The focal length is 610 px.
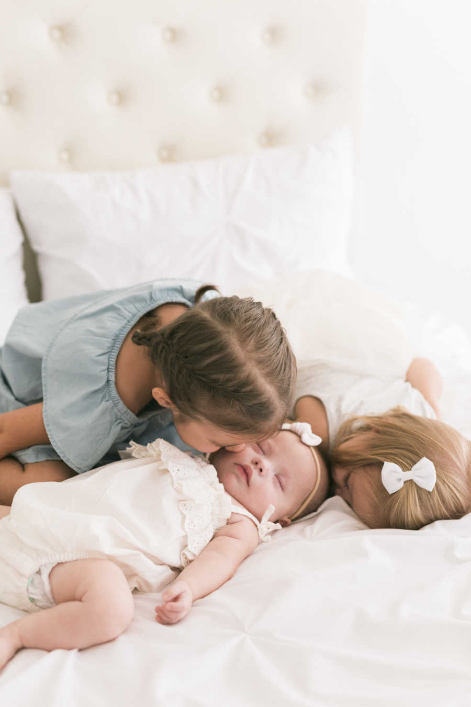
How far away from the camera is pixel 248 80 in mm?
1813

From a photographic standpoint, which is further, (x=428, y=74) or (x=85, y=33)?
(x=428, y=74)

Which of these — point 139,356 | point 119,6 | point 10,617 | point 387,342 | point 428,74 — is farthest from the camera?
point 428,74

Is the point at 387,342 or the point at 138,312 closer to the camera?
the point at 138,312

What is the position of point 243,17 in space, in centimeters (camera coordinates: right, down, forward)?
(2, -97, 176)

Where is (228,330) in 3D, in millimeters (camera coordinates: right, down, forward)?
(-10, -35, 905)

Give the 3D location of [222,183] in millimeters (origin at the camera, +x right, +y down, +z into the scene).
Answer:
(-36, -475, 1706)

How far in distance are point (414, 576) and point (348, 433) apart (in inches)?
16.6

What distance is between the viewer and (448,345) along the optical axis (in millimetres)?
1593

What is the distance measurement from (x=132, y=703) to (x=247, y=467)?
504mm

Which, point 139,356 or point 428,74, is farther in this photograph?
point 428,74

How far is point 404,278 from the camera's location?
91.2 inches

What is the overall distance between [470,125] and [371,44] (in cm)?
45

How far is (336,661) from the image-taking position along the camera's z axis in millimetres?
741

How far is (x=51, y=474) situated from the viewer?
1156 millimetres

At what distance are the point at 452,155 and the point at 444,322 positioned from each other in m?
0.77

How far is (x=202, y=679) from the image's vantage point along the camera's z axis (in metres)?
0.72

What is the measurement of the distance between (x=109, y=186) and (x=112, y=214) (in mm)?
101

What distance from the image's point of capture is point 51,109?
1676mm

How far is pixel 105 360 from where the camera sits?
1105mm

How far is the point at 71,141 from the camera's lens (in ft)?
5.66

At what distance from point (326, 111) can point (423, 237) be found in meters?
0.63

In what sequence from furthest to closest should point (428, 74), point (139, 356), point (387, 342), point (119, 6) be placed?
point (428, 74), point (119, 6), point (387, 342), point (139, 356)
